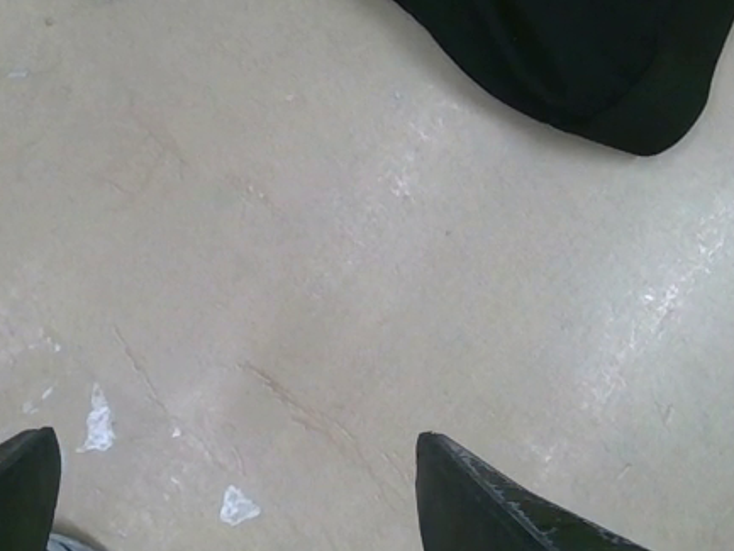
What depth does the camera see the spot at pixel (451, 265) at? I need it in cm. 32.2 cm
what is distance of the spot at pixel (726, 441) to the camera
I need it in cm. 32.7 cm
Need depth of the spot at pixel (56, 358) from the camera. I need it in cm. 30.8 cm
